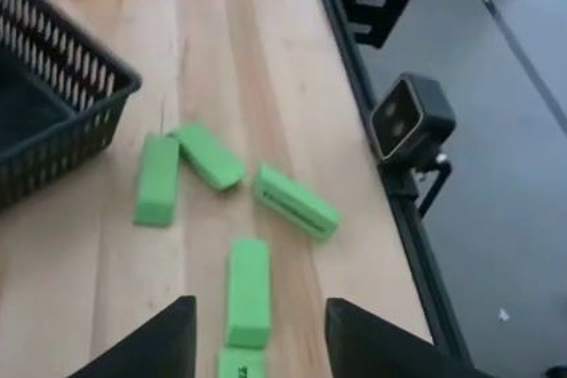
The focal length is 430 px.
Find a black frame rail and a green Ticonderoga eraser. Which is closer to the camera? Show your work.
Black frame rail: pixel (400, 187), depth ≈ 29.7 cm
Green Ticonderoga eraser: pixel (282, 194), depth ≈ 25.4 cm
Compare the depths: 25.4 < 29.7
Answer: green Ticonderoga eraser
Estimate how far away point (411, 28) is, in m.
2.080
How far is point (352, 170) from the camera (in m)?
0.301
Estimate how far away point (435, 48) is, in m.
2.033
